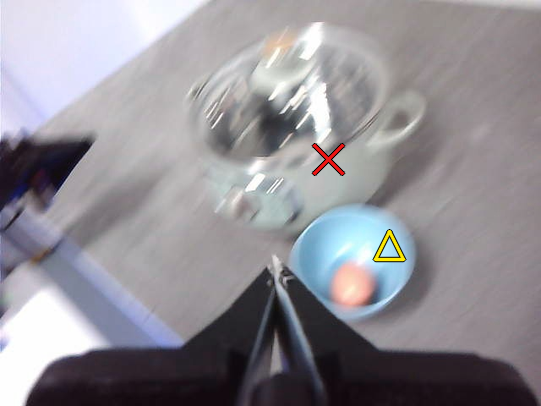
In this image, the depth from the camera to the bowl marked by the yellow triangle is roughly seventeen inches.
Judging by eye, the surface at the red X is fifteen inches from the camera.
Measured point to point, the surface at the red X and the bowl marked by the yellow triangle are five inches apart.
